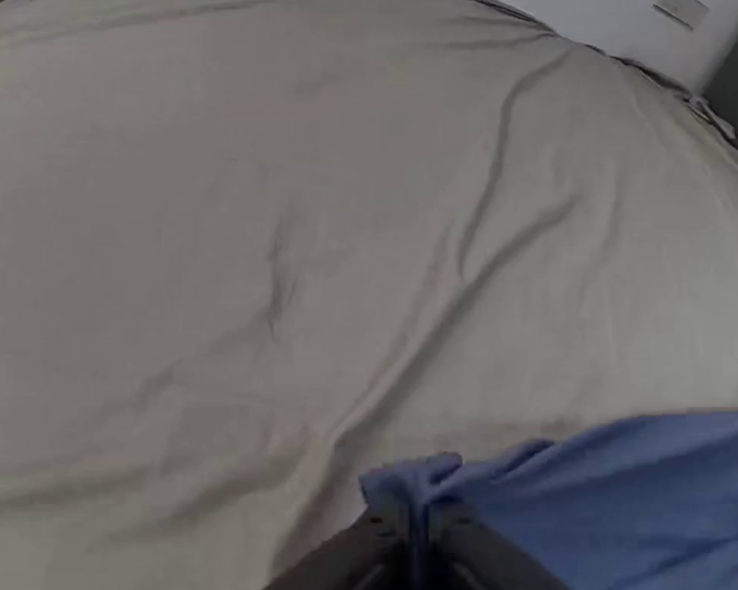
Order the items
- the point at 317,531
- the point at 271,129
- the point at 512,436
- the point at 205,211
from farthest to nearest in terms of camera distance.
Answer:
the point at 271,129 > the point at 205,211 > the point at 512,436 > the point at 317,531

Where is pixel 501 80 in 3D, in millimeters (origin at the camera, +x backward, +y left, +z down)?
(-601, -199, -337)

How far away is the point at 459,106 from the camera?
19.83 inches

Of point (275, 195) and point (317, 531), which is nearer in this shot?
point (317, 531)

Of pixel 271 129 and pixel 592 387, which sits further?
pixel 271 129

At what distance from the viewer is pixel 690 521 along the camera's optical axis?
0.202 m

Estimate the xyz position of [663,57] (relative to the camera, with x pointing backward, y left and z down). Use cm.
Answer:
(-100.3, -88.8, -76.1)

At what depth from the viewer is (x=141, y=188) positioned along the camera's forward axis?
1.038 ft

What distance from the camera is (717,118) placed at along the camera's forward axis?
0.939 meters

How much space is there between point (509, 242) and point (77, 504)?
1.215 feet

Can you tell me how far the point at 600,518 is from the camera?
0.195m

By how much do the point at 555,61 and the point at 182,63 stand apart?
2.360 feet

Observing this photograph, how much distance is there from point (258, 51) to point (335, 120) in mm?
190

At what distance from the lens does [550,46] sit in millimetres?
835

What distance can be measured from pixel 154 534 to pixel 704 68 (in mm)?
1679

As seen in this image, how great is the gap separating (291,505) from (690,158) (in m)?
0.896

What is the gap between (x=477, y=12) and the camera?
2.799ft

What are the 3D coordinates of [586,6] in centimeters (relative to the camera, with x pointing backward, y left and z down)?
(-92.7, -57.5, -81.7)

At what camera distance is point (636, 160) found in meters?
0.562

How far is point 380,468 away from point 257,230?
0.623 ft

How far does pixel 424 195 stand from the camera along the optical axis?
1.242 ft

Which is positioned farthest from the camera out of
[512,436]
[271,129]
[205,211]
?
[271,129]
